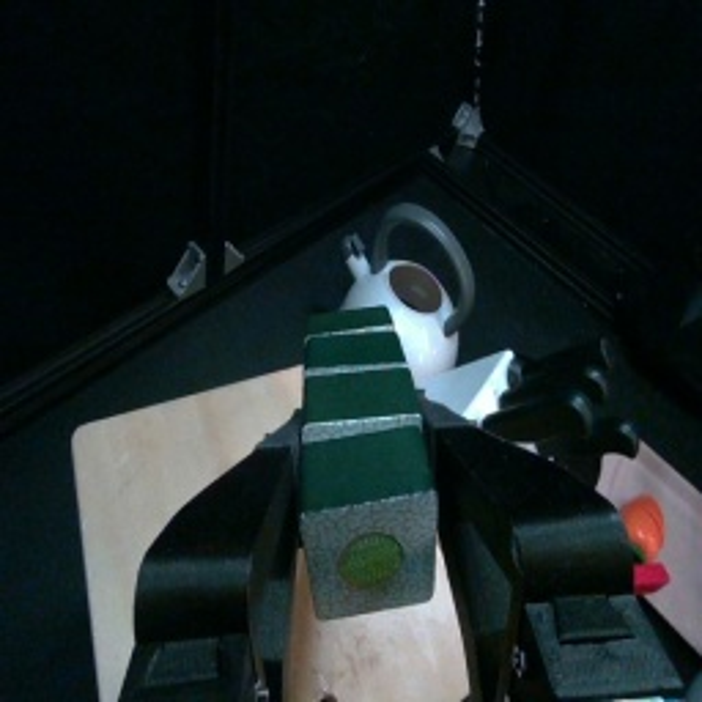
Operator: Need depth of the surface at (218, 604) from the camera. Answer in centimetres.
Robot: Approx. 6.9 centimetres
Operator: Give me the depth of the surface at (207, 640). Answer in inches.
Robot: Approx. 2.7 inches
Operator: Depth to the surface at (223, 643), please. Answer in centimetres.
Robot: Approx. 7.0 centimetres
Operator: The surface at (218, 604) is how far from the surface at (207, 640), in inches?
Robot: Approx. 0.2 inches
